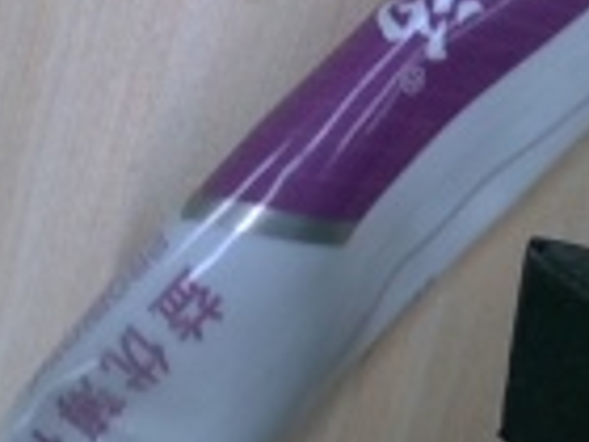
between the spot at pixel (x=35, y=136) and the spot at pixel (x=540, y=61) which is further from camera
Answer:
spot at pixel (x=35, y=136)
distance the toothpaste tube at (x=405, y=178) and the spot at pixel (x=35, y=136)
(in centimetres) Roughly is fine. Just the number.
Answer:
6
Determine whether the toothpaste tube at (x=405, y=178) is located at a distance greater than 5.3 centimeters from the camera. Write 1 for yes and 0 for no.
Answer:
1
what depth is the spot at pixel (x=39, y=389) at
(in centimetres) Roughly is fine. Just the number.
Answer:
12
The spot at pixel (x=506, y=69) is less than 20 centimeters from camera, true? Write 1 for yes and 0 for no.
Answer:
1
